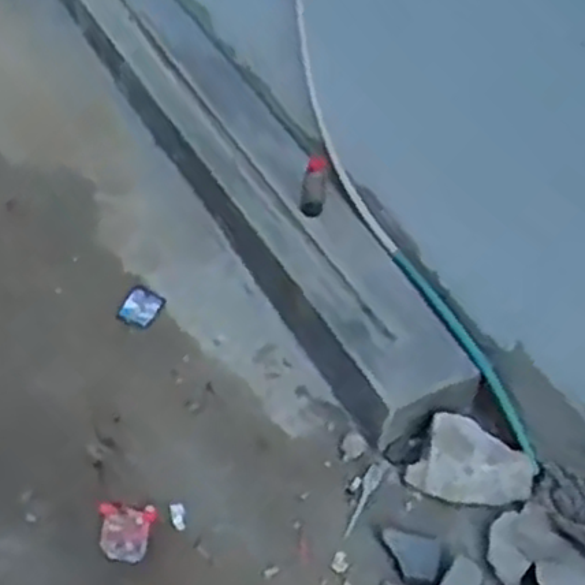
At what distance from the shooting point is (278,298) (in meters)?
1.837

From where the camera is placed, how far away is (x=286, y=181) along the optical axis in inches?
76.06

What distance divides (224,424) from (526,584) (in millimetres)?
575

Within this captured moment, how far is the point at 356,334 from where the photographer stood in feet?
5.466

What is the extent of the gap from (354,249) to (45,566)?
0.830m

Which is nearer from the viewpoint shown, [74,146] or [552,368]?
[552,368]

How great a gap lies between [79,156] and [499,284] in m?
0.883

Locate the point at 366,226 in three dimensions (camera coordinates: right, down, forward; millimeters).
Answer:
(148, -132, 1852)

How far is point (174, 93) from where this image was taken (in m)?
2.123

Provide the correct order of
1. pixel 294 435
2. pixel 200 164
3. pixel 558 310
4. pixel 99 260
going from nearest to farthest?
pixel 558 310 → pixel 294 435 → pixel 99 260 → pixel 200 164

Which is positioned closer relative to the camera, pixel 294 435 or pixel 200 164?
pixel 294 435

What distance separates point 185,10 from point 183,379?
1051mm

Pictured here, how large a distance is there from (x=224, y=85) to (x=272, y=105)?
15.4 cm

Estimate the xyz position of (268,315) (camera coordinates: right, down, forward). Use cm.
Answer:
(-4.8, 4.5, 182.2)

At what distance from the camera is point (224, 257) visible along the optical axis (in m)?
1.919

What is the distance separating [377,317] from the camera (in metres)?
1.687

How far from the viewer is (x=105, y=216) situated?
6.112 feet

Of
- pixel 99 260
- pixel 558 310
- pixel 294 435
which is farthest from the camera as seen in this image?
pixel 99 260

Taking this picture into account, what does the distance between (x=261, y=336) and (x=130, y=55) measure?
800 mm

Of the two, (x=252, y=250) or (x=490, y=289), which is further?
(x=252, y=250)

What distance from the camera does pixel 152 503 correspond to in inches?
59.90

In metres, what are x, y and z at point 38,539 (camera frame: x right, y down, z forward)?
(-0.402, 0.392, 1.415)

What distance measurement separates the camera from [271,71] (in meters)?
2.040
